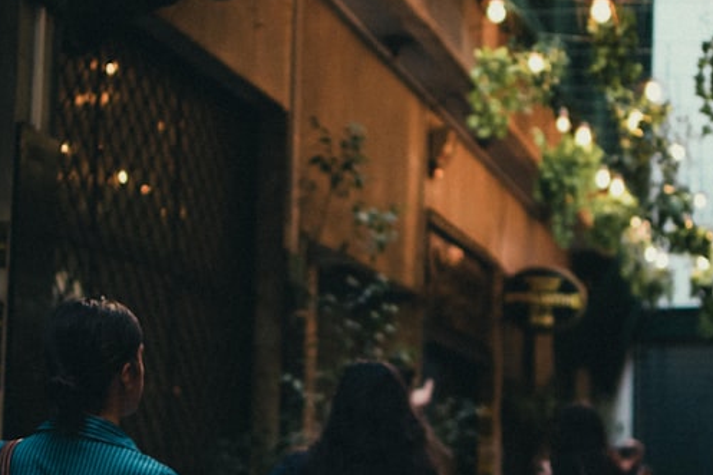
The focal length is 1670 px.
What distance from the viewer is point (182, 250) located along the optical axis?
907cm

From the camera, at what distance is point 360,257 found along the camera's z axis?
11.6 meters

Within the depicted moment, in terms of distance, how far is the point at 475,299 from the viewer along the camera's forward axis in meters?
17.6

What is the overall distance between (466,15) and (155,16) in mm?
6669

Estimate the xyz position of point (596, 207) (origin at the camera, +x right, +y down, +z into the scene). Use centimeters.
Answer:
(222, -28, 1552)

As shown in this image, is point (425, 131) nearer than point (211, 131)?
No

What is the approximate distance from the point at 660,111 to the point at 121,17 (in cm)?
726

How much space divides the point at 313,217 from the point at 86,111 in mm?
3118

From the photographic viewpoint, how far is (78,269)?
7538 millimetres

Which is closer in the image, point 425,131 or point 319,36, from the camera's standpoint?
point 319,36

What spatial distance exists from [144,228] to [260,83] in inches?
63.2

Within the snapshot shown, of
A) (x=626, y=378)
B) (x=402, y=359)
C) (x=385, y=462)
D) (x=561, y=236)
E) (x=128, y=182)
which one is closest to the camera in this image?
(x=385, y=462)

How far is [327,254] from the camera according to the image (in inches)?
427

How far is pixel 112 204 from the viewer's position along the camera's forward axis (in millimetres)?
7986

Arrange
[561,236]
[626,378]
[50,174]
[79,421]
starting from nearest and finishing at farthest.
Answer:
[79,421] → [50,174] → [561,236] → [626,378]

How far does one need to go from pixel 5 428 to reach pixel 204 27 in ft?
9.84

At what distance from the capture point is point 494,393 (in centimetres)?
1831

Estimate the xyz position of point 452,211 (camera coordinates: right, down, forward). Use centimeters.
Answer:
(90, -24, 1564)

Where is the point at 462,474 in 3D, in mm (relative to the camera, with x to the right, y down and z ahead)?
(1062, 2367, 16807)

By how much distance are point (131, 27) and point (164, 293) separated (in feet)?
4.83

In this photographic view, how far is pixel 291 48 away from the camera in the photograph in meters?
10.4

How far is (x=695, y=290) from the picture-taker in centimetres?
1653

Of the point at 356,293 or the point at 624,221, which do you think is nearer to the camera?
the point at 356,293
